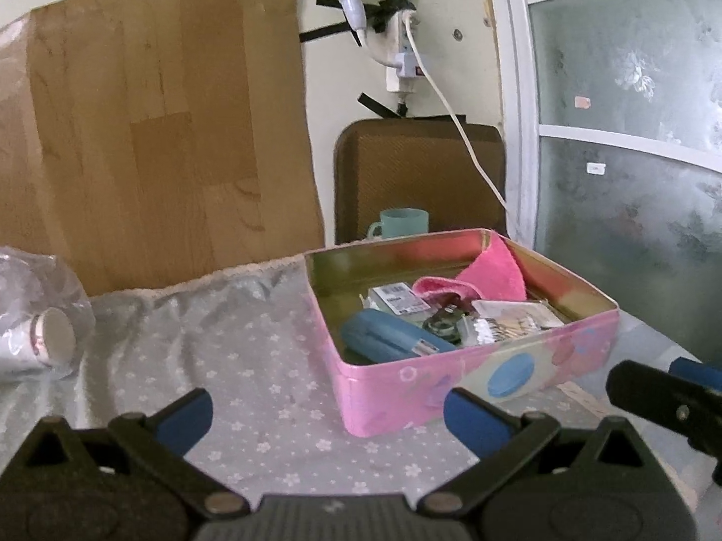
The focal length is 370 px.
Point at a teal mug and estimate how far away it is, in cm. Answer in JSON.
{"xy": [404, 223], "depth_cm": 55.4}
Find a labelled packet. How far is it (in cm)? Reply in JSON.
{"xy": [396, 300], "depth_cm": 43.4}
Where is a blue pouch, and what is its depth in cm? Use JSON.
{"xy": [389, 342], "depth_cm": 34.9}
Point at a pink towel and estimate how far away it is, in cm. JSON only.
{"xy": [493, 275], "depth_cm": 49.5}
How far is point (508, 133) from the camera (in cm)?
60.9
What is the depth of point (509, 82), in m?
0.558
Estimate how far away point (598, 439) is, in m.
0.070
